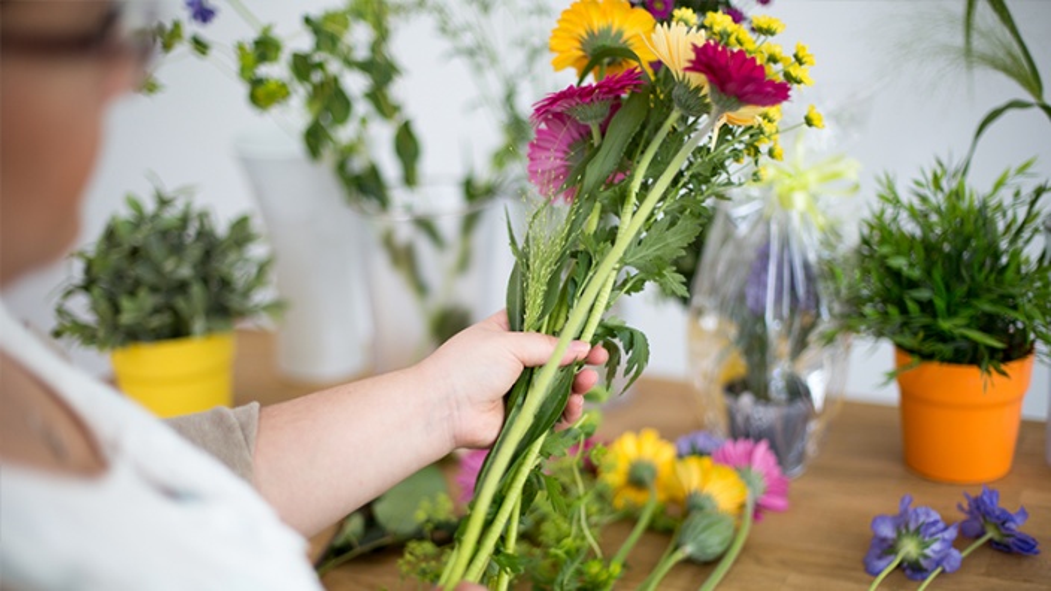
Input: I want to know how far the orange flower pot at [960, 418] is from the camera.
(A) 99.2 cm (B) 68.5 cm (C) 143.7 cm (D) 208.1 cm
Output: C
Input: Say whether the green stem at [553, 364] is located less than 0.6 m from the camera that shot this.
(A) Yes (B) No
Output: B
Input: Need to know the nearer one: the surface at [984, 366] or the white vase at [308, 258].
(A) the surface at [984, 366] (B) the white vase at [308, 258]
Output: A
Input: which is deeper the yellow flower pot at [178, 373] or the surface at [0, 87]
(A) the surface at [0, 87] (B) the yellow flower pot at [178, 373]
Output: B
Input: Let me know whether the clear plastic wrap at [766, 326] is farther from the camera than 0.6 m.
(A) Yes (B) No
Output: A
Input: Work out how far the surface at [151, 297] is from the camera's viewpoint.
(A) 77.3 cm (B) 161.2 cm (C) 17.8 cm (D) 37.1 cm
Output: B
